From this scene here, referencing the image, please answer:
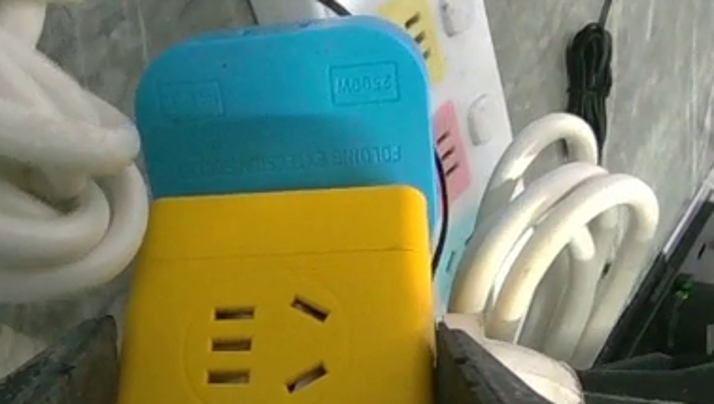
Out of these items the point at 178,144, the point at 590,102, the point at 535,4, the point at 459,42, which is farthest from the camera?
the point at 590,102

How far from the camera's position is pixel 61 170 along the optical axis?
0.129 metres

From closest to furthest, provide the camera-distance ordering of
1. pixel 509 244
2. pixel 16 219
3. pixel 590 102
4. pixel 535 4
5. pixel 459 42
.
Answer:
pixel 16 219, pixel 509 244, pixel 459 42, pixel 535 4, pixel 590 102

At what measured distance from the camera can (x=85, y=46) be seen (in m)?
0.205

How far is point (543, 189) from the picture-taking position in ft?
0.651

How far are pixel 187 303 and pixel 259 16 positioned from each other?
132mm

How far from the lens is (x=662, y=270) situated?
1.770 ft

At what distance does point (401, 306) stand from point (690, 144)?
47.8 cm

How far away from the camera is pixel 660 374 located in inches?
7.34

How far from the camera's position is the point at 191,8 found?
0.230 m

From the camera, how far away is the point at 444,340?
132 millimetres

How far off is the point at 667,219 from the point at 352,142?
1.399 feet

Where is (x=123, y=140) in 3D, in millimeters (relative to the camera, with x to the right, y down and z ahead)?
(-38, -10, 133)

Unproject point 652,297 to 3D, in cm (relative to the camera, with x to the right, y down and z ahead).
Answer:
(18.8, 6.1, 52.8)

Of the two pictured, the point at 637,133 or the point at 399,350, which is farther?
the point at 637,133

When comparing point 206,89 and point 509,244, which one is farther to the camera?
point 509,244

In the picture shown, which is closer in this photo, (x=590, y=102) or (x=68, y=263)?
(x=68, y=263)

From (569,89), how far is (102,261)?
319 millimetres

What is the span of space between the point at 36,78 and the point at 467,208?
193mm

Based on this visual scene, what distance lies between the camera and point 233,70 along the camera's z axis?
168 mm

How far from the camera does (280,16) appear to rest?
9.45 inches

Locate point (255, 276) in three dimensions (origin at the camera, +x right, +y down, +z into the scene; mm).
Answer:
(-17, 13, 137)
